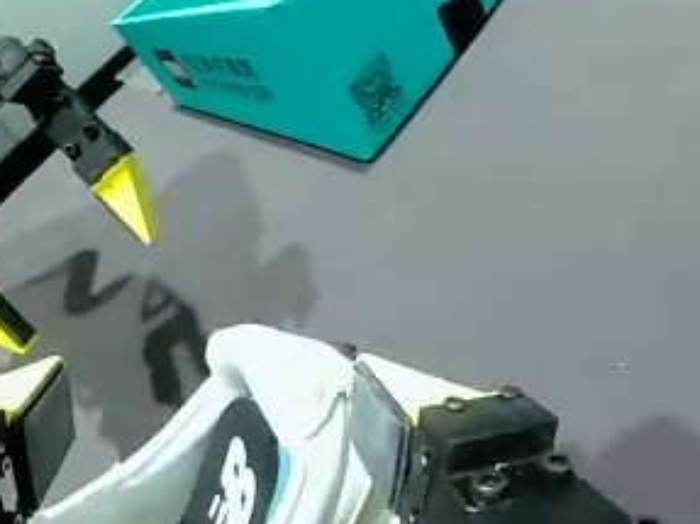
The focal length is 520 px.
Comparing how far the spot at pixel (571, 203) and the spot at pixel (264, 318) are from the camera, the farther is the spot at pixel (264, 318).
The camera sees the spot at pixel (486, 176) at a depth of 31.7 centimeters.
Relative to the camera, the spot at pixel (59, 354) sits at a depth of 39.7 centimeters.
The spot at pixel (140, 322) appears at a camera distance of 37.9 centimeters.
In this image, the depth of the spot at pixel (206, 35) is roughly 37.3 centimeters.
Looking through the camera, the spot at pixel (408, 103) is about 37.9 centimeters away.
